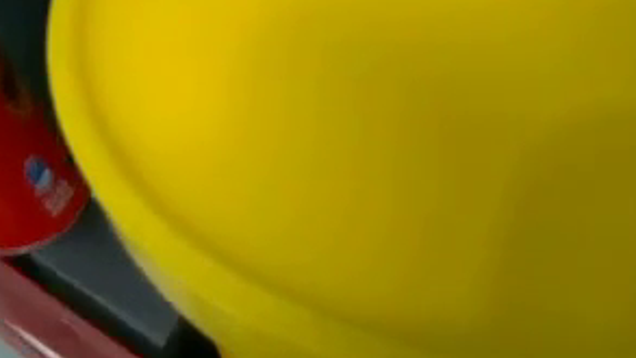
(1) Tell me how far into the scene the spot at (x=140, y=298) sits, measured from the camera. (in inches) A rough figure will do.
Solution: 14 inches
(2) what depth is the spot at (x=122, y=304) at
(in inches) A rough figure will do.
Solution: 14 inches
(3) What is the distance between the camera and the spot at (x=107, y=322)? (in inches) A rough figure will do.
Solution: 14 inches
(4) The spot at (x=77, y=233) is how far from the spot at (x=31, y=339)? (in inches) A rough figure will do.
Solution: 2 inches
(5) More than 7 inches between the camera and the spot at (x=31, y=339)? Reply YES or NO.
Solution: YES
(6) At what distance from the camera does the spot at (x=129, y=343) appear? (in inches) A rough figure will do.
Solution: 13 inches
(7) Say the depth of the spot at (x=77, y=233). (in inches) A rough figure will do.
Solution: 15 inches
